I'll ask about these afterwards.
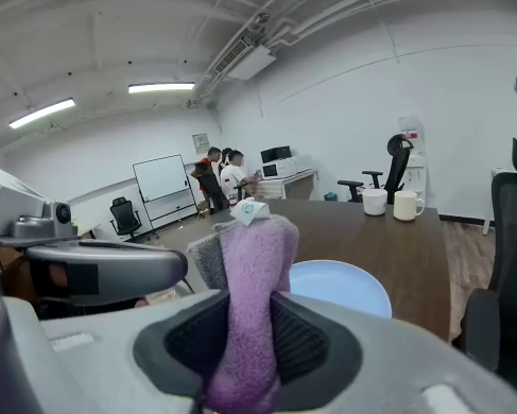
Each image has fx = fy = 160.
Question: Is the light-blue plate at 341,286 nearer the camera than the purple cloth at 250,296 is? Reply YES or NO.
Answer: NO

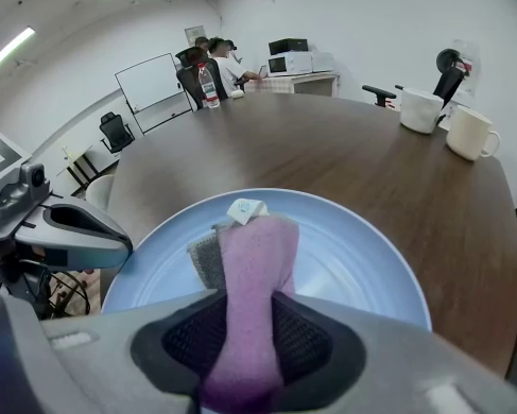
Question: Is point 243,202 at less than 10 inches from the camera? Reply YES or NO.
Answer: YES

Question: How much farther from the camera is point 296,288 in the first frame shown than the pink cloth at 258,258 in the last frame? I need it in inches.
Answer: 9.3 inches

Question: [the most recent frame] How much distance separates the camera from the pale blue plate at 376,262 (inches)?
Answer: 4.3 inches

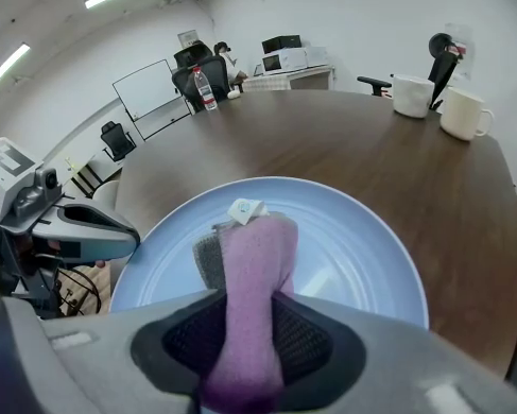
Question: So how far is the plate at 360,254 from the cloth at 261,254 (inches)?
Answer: 3.3 inches

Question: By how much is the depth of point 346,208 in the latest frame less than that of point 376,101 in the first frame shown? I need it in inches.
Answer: 68.9 inches

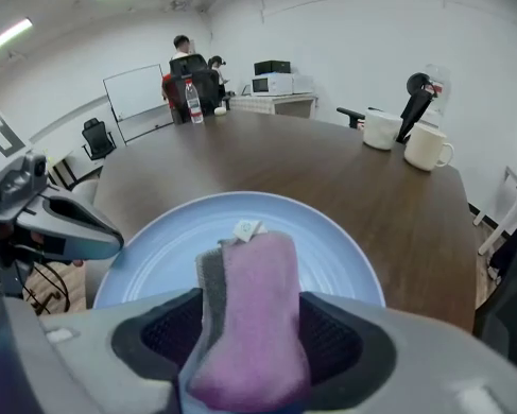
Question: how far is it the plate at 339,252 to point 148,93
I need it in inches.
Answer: 168.4 inches

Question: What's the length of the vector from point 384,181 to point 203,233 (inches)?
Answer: 13.0 inches

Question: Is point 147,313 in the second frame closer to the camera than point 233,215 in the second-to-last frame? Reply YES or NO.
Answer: YES

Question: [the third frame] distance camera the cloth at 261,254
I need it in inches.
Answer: 4.1 inches

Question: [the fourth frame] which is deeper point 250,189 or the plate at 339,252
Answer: point 250,189

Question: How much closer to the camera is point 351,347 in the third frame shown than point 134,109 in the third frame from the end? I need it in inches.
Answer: 97.4 inches

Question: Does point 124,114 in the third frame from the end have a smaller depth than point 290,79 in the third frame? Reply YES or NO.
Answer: NO

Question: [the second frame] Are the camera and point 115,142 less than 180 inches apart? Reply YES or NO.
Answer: YES

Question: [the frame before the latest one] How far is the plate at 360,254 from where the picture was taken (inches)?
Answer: 4.7 inches

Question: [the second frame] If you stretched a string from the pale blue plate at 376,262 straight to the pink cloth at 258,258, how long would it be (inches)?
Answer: 3.7 inches

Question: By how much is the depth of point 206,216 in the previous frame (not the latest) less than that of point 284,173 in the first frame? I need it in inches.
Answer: 86.3 inches

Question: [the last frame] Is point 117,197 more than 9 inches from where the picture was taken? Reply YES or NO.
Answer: YES

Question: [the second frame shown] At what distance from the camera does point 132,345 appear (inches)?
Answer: 1.3 inches

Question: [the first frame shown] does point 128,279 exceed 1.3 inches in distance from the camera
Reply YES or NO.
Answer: YES

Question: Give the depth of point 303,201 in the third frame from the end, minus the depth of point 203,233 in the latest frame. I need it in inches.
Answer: -1.3 inches

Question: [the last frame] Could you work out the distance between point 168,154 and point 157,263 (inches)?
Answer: 16.3 inches

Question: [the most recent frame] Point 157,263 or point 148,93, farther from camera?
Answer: point 148,93

